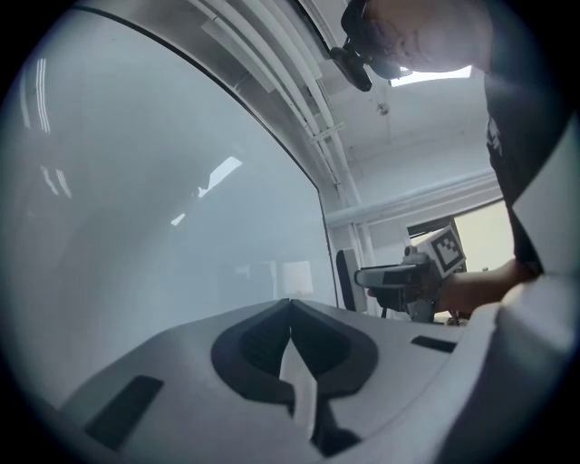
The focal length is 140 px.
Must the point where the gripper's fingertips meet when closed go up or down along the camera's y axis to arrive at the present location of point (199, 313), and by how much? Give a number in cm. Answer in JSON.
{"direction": "down", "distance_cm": 3.0}

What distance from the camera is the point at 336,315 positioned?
3.12 inches

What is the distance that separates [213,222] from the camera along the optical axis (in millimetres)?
155

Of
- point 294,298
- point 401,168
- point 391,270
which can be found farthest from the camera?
point 401,168

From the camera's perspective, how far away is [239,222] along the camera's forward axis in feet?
0.631

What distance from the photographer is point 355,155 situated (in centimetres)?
215.9

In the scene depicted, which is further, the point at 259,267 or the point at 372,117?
the point at 372,117

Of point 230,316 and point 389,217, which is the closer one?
point 230,316

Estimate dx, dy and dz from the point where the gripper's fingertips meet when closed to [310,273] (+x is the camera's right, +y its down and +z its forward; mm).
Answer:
(44, 57, 244)

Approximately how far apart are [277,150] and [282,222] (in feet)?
0.771

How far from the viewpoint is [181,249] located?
0.379ft

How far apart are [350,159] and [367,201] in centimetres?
88.8

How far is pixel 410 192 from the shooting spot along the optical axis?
1349 millimetres

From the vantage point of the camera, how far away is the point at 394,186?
177.8cm

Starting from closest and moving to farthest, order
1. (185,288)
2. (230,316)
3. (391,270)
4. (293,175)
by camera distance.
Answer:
(230,316), (185,288), (391,270), (293,175)

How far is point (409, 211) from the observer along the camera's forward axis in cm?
171.7

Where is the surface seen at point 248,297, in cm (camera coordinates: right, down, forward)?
(-5.7, 9.0, 17.2)

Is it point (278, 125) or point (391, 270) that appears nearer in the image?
point (391, 270)

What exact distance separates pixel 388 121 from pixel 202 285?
2875 mm

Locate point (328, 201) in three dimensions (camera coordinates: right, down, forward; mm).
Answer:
(653, -529, 2298)

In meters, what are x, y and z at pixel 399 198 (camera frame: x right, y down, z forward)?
(1.343, -0.412, 1.415)

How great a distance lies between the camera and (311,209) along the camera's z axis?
1.611ft

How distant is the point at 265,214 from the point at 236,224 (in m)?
0.076

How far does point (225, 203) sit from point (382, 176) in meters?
2.493

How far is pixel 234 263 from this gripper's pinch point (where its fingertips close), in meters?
0.101

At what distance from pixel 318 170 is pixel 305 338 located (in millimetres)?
2727

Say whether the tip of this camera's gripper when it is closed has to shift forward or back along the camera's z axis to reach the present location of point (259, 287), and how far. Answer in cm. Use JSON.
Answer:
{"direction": "forward", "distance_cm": 8.4}
